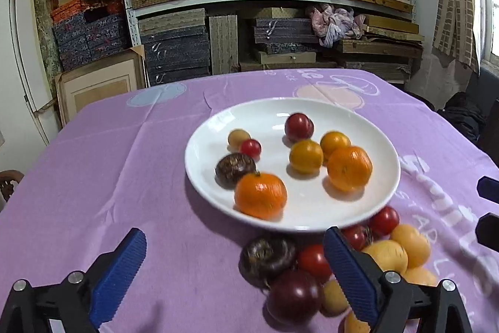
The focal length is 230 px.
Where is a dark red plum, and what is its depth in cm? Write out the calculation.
Location: (298, 126)
Edges: (284, 130), (313, 122)
Span in pixels = √((313 − 284)² + (130 − 122)²) = 30 px
True span ≈ 4.0 cm
Distance = focal length × true span / span in pixels = 230 × 4.0 / 30 = 30.7 cm
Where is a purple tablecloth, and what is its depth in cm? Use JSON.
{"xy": [160, 173], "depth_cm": 29.2}
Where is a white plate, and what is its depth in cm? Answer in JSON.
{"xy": [309, 199], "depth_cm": 22.6}
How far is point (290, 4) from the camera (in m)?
1.144
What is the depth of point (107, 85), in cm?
112.9
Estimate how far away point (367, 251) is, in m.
0.141
